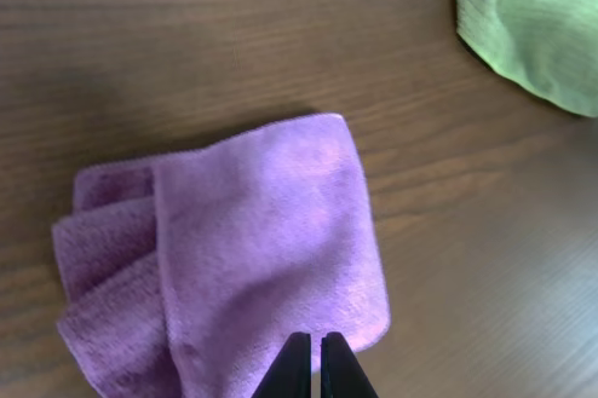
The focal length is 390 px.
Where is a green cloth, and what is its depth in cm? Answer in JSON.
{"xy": [558, 41], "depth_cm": 36.3}
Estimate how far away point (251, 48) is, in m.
0.26
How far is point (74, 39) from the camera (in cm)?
22.1
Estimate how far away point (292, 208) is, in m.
0.20
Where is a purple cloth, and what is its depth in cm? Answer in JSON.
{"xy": [217, 243], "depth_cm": 17.5}
